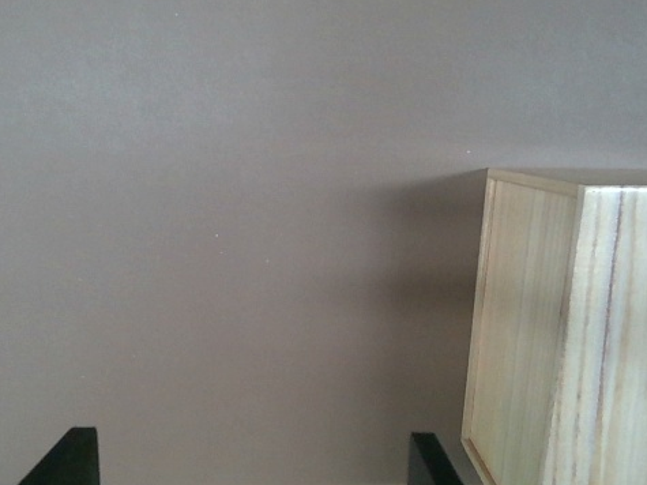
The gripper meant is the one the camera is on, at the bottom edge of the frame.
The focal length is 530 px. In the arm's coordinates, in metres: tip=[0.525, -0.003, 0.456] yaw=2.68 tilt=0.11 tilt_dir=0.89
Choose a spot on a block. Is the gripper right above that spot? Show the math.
Block: at (590, 424)
Spot straight below the gripper: (288, 239)
Error right in the picture ≈ 0.254 m
Error up in the picture ≈ -0.127 m
Picture right, in the arm's axes = (cos(yaw), sin(yaw)) = (cos(2.68), sin(2.68)) = (-0.895, 0.445)
Picture up, in the arm's axes = (-sin(yaw), cos(yaw)) = (-0.445, -0.895)
Move = error right * picture right + error up * picture up = 0.254 * (-0.895, 0.445) + (-0.127) * (-0.445, -0.895) = (-0.171, 0.227) m
Goal = tip + move = (0.525, -0.003) + (-0.171, 0.227) = (0.354, 0.224) m
Length of the move = sqrt((-0.171)^2 + 0.227^2) = 0.284 m
Lined up (within 0.02 m)? 0.284 >= 0.02, so no
